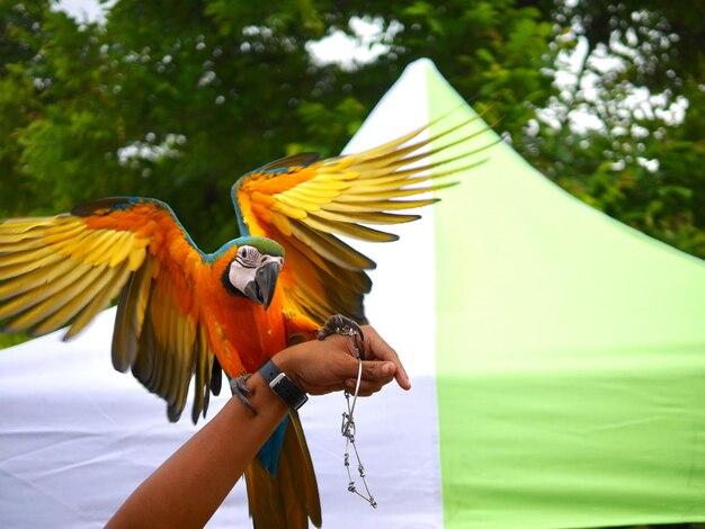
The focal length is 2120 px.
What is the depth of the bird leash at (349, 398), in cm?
237.0
